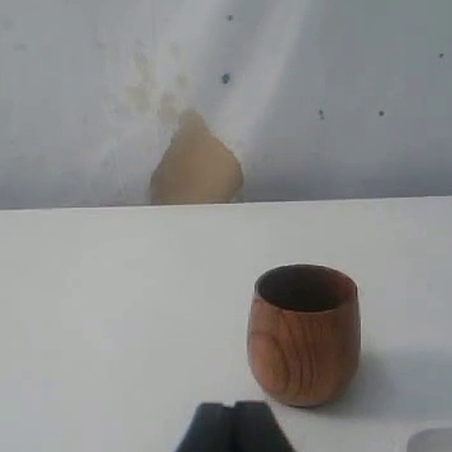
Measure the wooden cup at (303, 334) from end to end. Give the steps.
True span ≈ 9.4 cm
Opposite edges: (303, 265), (303, 407)
Apparent span = 407 - 265 = 142 px
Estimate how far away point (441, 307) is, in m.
0.525
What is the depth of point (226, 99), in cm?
73.2
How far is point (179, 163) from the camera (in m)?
0.767
